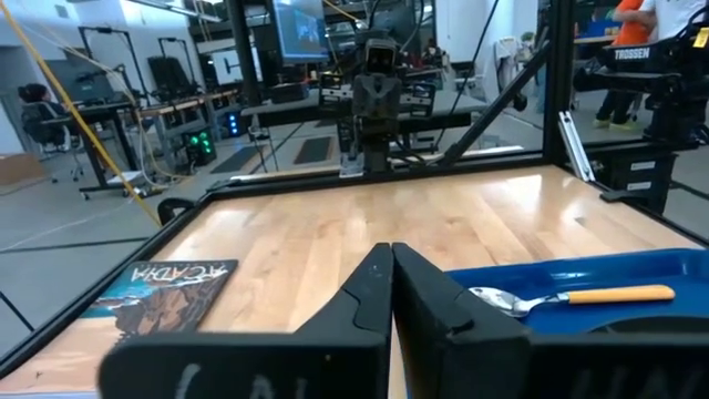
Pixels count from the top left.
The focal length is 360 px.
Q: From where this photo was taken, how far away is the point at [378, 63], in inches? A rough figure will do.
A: 23 in
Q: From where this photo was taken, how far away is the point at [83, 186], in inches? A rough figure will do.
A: 174 in
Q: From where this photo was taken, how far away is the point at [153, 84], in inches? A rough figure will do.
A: 190 in
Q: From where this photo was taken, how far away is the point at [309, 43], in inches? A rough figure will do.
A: 48 in
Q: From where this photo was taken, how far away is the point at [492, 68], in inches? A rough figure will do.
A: 129 in
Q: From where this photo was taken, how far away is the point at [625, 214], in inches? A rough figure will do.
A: 20 in
